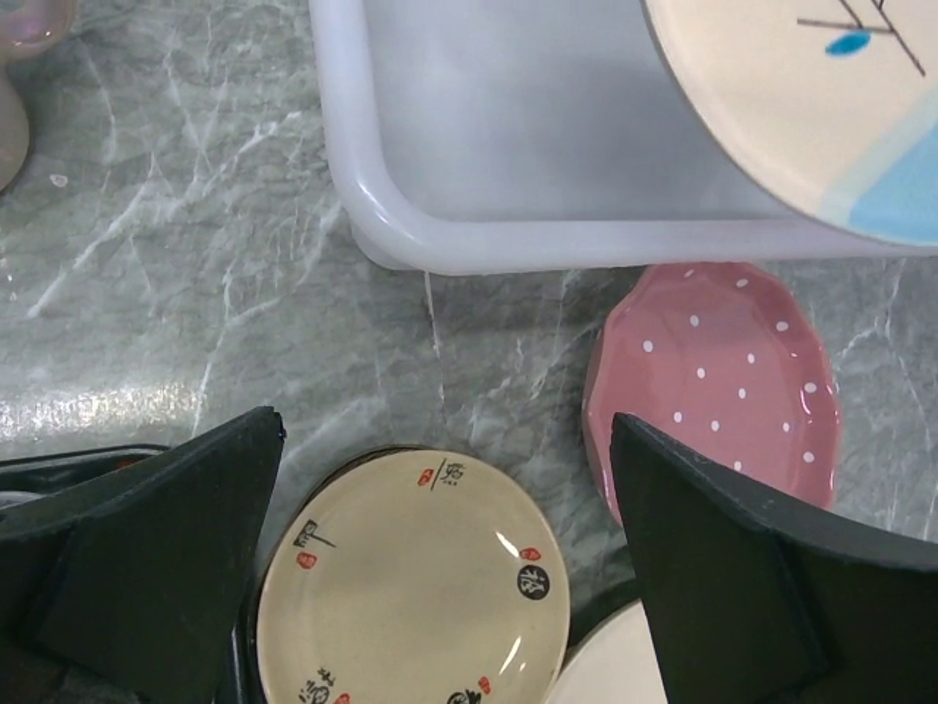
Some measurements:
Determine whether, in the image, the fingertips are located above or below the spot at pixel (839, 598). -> above
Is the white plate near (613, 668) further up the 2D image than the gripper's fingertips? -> no
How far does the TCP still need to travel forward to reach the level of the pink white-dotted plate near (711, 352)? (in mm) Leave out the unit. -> 142
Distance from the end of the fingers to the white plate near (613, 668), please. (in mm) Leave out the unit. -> 227
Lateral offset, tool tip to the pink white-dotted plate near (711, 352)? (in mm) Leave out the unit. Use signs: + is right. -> 152
